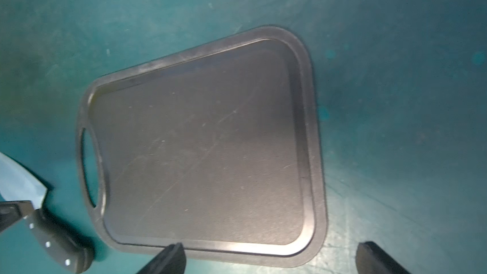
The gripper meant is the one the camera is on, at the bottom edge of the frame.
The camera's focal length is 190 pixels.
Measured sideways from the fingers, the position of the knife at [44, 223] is 12.7 inches to the left.
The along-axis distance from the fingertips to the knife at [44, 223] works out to 5.5 inches.
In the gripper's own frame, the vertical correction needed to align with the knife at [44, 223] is 4.7 inches down.
